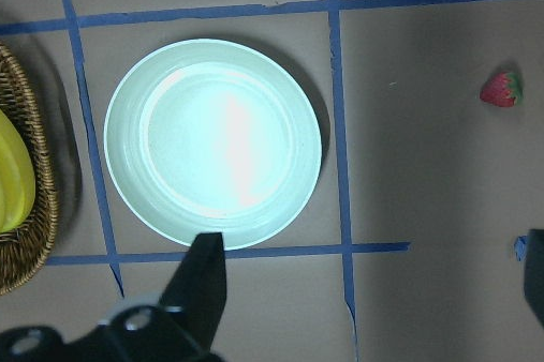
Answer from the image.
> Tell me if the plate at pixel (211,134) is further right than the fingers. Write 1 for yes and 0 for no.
0
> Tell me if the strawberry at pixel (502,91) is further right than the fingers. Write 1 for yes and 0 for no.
1
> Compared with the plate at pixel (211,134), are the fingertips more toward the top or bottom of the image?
Bottom.
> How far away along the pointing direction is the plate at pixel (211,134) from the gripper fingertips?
30 centimetres.
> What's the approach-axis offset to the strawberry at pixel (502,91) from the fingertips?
28 centimetres.
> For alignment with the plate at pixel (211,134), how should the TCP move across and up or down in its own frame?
Left 14 centimetres, down 4 centimetres.
